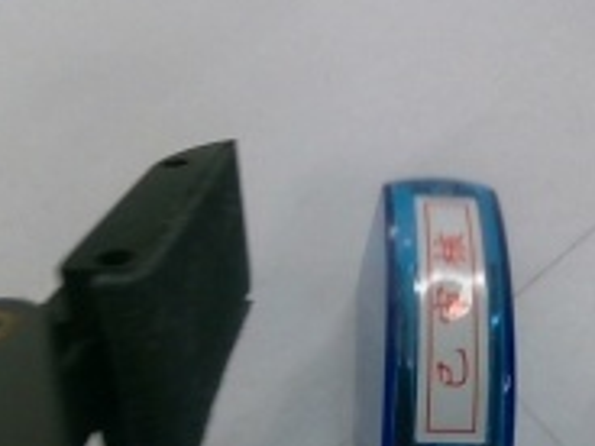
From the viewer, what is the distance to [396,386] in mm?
99

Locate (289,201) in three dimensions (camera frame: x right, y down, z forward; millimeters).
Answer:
(-1, -5, 172)

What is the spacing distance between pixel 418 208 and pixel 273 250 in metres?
0.06

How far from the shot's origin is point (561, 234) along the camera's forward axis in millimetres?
167

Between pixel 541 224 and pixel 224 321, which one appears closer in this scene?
pixel 224 321

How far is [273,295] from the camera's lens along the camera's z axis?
161 millimetres

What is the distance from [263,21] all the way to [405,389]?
127mm

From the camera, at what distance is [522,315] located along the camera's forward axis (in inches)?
6.22

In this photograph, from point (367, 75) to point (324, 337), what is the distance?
7.3cm

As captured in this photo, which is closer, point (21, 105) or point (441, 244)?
point (441, 244)

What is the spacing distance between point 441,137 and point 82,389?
123 millimetres

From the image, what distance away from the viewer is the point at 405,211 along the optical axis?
0.361ft

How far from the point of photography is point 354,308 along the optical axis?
0.16 metres

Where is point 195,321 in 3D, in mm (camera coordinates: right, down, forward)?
(-12, 12, 90)

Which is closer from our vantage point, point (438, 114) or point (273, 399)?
point (273, 399)

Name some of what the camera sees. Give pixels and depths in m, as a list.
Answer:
- blue stamp (441, 340): 0.099 m

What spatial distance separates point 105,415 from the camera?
8.3 centimetres

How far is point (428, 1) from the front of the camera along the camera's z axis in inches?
7.85
